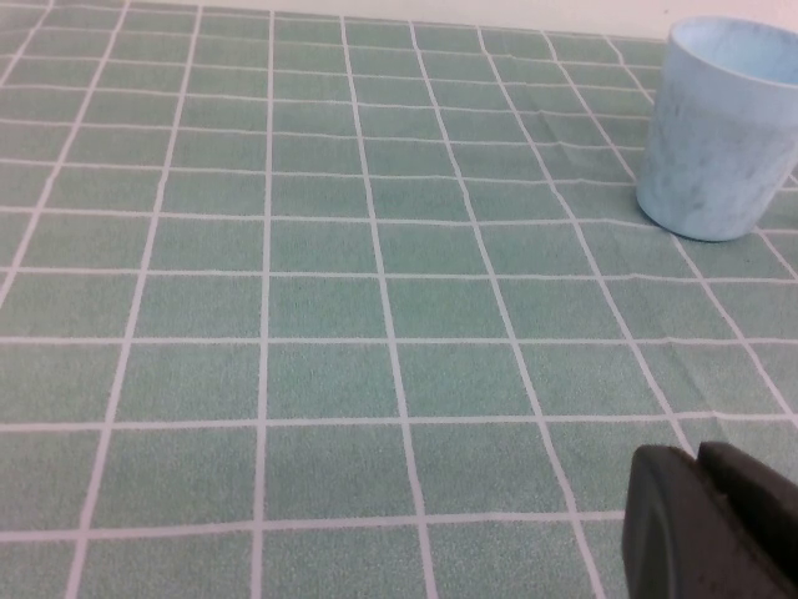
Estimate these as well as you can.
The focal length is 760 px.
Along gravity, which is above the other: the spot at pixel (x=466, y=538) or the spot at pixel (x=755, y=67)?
spot at pixel (x=755, y=67)

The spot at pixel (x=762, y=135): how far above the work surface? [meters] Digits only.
0.065

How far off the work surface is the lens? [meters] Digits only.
0.200

